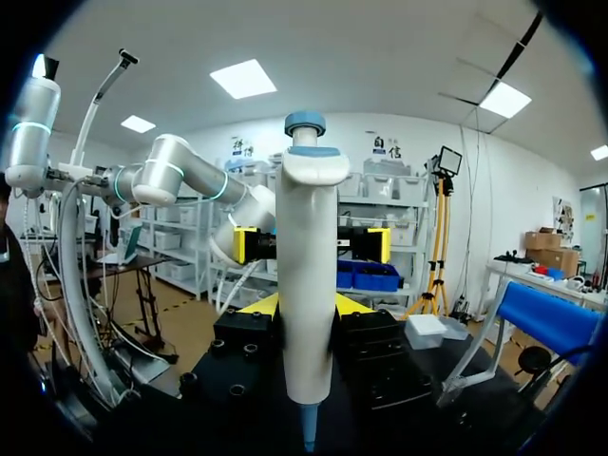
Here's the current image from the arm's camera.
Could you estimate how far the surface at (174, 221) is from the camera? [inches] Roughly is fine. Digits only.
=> 102
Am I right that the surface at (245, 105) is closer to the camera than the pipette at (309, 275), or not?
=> no
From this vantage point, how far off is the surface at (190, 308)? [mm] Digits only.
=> 1921
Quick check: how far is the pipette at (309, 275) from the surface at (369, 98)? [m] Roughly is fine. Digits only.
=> 2.54
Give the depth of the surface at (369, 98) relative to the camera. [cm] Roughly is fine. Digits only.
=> 199
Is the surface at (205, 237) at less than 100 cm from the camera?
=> no
